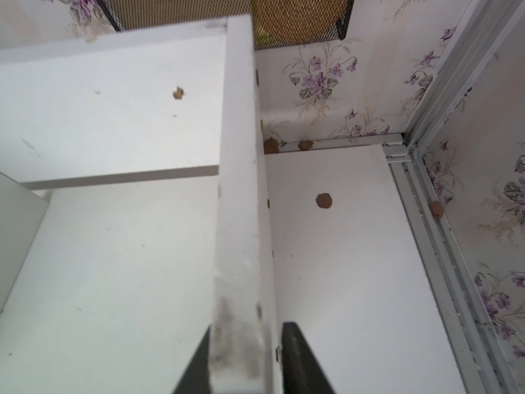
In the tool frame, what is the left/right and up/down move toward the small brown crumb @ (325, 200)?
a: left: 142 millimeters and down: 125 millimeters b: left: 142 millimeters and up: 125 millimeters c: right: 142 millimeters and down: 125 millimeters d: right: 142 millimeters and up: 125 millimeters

c

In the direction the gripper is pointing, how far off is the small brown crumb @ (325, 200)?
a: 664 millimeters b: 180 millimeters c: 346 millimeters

c

